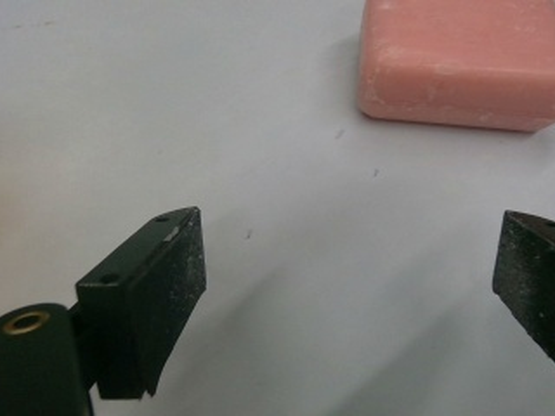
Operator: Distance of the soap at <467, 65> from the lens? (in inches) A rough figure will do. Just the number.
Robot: 5
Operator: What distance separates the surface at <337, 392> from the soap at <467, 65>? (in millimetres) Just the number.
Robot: 111
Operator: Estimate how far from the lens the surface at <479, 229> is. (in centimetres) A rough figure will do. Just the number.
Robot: 12
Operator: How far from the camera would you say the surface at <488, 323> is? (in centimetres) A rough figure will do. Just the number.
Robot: 11
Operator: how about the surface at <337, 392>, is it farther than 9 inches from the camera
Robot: No.
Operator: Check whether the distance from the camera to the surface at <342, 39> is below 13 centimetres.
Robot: No.
